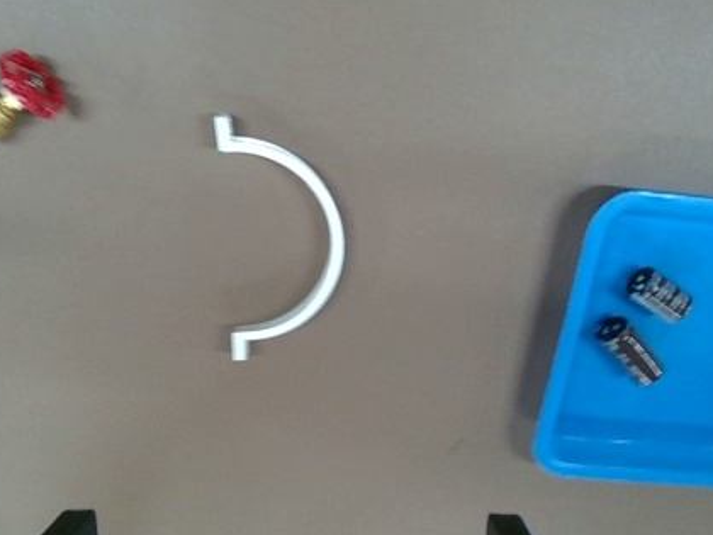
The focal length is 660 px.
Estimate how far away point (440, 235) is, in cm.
54.7
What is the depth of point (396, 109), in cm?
51.0
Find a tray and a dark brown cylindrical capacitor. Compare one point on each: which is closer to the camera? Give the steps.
Tray: pixel (684, 428), depth ≈ 62.2 cm
Dark brown cylindrical capacitor: pixel (617, 333), depth ≈ 55.5 cm
Comparison: 55.5 < 62.2
Closer to the camera: dark brown cylindrical capacitor
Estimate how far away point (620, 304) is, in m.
0.574
